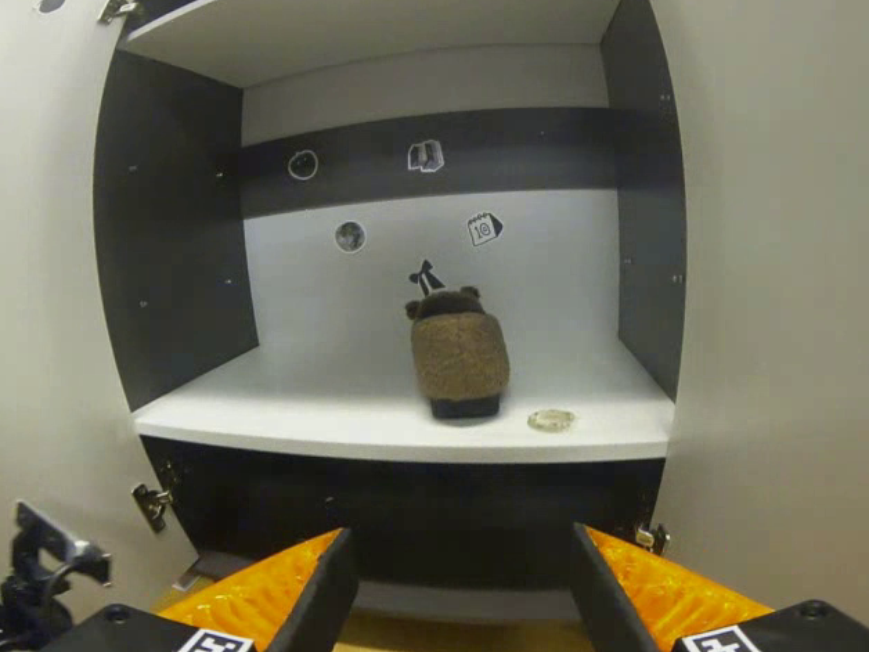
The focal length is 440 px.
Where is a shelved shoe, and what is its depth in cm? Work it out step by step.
Location: (460, 359)
Opposite edges: (412, 359), (505, 347)
Size in the image = sqrt((505 - 412)^2 + (359 - 347)^2) = 94 px
Actual size ≈ 6.6 cm
Distance from the camera = focal length * actual size / size in the image = 440 * 6.6 / 94 = 30.9 cm
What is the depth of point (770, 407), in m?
0.165
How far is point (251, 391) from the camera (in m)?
0.409
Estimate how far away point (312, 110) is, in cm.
48.6
